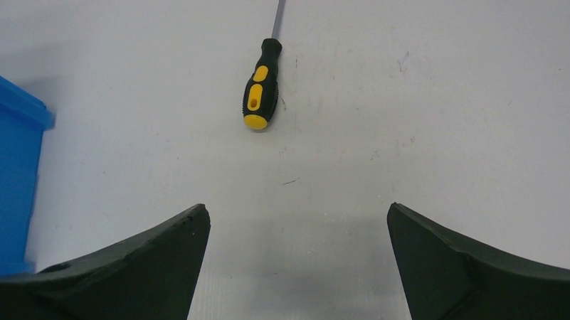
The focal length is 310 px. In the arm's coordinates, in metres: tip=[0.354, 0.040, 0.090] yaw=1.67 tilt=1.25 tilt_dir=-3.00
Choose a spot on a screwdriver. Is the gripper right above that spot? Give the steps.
Screwdriver: pixel (260, 97)
Where the gripper would land: (315, 234)
Offset right in the image ~ -0.037 m
Offset up in the image ~ 0.097 m
Image right, in the arm's axes = (cos(yaw), sin(yaw)) = (cos(1.67), sin(1.67)) = (-0.099, 0.995)
Image up, in the arm's axes = (-sin(yaw), cos(yaw)) = (-0.995, -0.099)
Move = offset right * image right + offset up * image up = -0.037 * (-0.099, 0.995) + 0.097 * (-0.995, -0.099) = (-0.093, -0.046) m
Target = tip + move = (0.354, 0.040) + (-0.093, -0.046) = (0.261, -0.006) m
Distance to move = sqrt((-0.093)**2 + (-0.046)**2) = 0.104 m
Lined up (within 0.02 m)? 0.104 >= 0.02, so no
